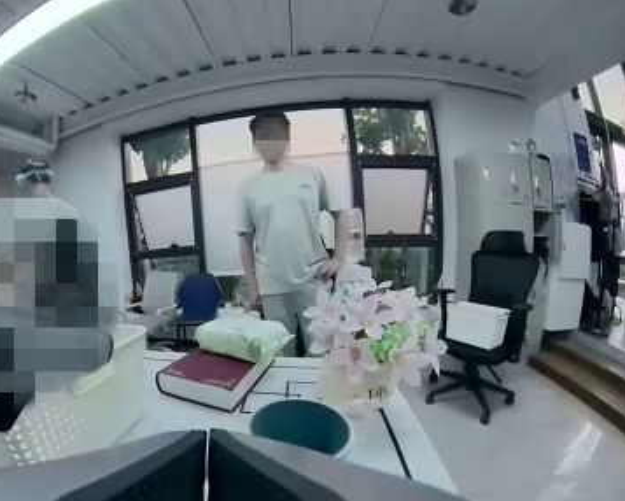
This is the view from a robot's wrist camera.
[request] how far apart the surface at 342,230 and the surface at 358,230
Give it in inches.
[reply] 37.4 in
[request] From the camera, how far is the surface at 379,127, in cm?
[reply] 290.8 cm
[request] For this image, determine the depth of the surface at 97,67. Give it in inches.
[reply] 67.7 in
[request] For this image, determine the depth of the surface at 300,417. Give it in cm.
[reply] 20.9 cm
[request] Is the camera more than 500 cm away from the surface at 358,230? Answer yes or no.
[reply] no
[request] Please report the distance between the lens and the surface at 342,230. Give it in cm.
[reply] 140.5 cm
